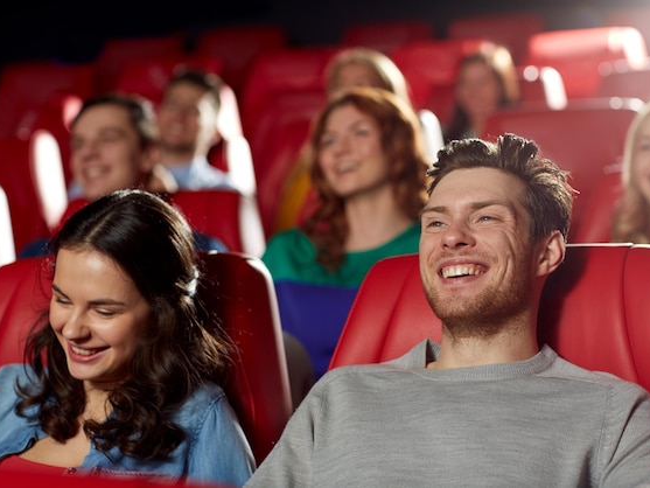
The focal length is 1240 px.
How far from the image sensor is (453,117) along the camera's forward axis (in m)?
4.37

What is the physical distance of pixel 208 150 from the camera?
424 cm

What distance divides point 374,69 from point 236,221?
51.4 inches

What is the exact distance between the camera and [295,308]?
100.0 inches

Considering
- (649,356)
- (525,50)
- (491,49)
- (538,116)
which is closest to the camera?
(649,356)

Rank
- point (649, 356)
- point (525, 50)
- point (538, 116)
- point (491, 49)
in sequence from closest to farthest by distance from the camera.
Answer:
1. point (649, 356)
2. point (538, 116)
3. point (491, 49)
4. point (525, 50)

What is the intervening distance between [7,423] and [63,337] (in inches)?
7.4

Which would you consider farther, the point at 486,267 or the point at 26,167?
the point at 26,167

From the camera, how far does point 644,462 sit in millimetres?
1397

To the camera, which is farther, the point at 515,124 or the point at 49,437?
the point at 515,124

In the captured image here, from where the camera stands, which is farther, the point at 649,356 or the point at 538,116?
the point at 538,116

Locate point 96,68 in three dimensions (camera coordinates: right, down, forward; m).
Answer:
(-1.26, -0.97, 6.86)

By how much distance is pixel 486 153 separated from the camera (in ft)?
5.54

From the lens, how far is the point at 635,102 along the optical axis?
11.9 feet

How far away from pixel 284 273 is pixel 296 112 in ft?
6.54

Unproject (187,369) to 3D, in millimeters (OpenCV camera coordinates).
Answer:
(-189, 173, 1710)

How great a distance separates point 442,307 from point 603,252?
9.4 inches

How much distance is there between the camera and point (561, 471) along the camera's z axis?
143cm

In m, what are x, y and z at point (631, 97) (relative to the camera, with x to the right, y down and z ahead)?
(1.04, -0.49, 4.18)

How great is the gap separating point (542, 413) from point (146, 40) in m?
6.05

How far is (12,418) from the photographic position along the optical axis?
5.93 feet

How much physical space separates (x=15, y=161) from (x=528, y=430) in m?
2.43

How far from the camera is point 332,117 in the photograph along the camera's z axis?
9.28ft
